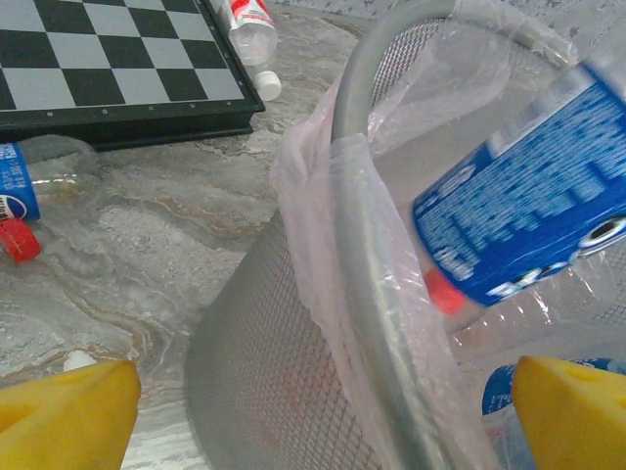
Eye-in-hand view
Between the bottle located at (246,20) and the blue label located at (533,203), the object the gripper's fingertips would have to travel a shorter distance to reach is the blue label.
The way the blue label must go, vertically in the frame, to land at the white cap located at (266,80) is up.
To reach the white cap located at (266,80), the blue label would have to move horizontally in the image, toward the left.
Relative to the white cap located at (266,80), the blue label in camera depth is closer.
